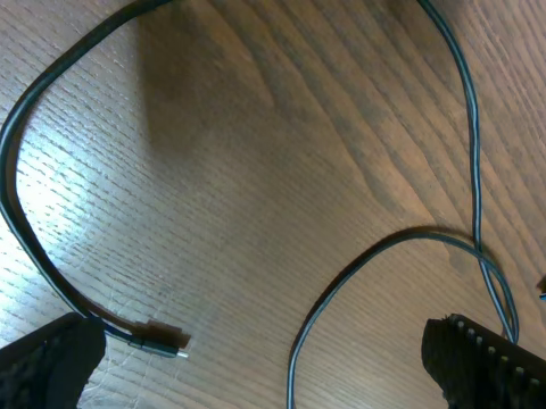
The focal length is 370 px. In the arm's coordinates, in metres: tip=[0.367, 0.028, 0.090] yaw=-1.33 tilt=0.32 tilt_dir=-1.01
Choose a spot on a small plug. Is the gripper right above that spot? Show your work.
Small plug: at (159, 348)
Spot straight below the gripper: (204, 203)
Error right in the picture ≈ -0.030 m
Error up in the picture ≈ -0.083 m
Picture right, in the arm's axes = (cos(yaw), sin(yaw)) = (cos(-1.33), sin(-1.33)) = (0.238, -0.971)
Picture up, in the arm's axes = (-sin(yaw), cos(yaw)) = (0.971, 0.238)
Move = error right * picture right + error up * picture up = -0.030 * (0.238, -0.971) + (-0.083) * (0.971, 0.238) = (-0.088, 0.009) m
New position = tip + move = (0.367, 0.028) + (-0.088, 0.009) = (0.279, 0.037) m
Length of the move = sqrt((-0.088)^2 + 0.009^2) = 0.088 m
Lined up (within 0.02 m)? 0.088 >= 0.02, so no
